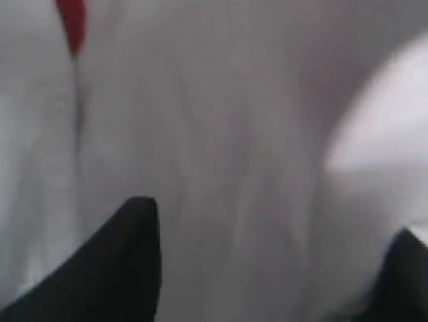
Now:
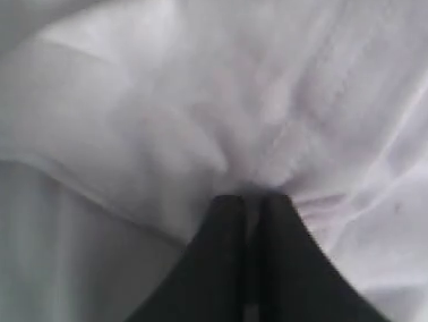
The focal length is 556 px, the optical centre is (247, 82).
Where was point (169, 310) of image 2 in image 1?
on the gripper
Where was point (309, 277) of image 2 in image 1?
on the gripper
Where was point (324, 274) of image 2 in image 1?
on the gripper
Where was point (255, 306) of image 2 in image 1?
on the gripper
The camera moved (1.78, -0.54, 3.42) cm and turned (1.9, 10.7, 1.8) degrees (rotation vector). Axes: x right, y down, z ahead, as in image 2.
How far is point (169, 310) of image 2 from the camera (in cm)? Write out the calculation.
Match in image 1: it moves with the camera, so can't triangulate
Depth ≈ 7.5 cm
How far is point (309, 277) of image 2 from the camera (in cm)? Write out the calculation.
Match in image 1: it moves with the camera, so can't triangulate
Depth ≈ 8.4 cm
